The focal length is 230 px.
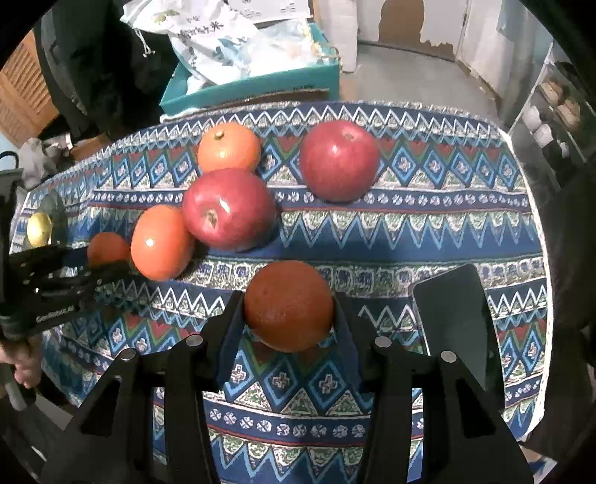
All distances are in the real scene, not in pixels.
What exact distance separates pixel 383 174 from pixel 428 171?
5.4 centimetres

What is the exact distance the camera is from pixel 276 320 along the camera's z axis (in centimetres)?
9.7

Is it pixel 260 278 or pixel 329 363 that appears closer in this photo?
pixel 260 278

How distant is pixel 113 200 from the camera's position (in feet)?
0.782

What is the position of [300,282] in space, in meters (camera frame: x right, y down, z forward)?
(0.005, 0.019, 0.104)

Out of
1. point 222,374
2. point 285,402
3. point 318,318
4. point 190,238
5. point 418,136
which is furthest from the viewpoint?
point 418,136

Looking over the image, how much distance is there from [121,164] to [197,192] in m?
0.209

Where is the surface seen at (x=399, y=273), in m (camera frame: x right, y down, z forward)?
(0.095, 0.028, 0.180)

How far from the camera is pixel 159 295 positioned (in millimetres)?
200

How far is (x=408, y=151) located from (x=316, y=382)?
240mm

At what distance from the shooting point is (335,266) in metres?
0.193

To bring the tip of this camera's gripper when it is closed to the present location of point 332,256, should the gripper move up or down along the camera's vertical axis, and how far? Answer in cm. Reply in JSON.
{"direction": "up", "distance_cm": 2.3}

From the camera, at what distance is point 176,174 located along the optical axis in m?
0.246

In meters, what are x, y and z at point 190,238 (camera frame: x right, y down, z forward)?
(-0.082, -0.002, 0.180)

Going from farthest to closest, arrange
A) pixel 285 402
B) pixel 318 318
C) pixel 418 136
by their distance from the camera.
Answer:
pixel 418 136, pixel 285 402, pixel 318 318

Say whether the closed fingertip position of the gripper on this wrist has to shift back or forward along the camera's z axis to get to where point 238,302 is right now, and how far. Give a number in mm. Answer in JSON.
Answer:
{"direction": "back", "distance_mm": 24}

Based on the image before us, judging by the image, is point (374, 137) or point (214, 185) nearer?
point (214, 185)

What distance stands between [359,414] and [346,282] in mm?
113

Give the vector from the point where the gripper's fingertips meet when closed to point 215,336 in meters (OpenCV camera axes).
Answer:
(-0.029, 0.000, -0.049)

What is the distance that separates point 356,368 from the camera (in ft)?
0.221

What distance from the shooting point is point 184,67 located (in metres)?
0.404

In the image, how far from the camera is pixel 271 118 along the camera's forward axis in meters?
0.231

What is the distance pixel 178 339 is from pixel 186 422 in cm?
16.6

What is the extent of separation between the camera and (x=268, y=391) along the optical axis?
15.2 centimetres

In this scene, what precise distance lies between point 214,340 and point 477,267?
221 millimetres

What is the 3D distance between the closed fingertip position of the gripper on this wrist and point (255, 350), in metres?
0.074

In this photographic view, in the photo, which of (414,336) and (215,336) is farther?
(414,336)
